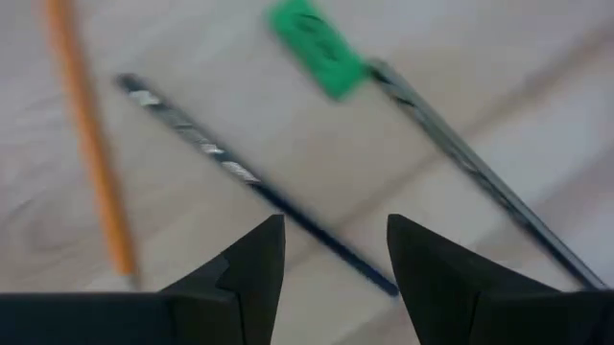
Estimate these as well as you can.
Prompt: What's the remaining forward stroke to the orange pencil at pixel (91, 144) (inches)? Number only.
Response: 1.4

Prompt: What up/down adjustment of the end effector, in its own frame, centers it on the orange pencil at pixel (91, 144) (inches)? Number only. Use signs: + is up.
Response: 0.9

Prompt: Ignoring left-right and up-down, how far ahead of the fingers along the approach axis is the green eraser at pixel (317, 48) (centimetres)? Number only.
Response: 4.4

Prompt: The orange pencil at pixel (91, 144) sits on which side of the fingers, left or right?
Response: left

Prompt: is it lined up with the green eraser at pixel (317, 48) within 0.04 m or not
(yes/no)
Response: No.

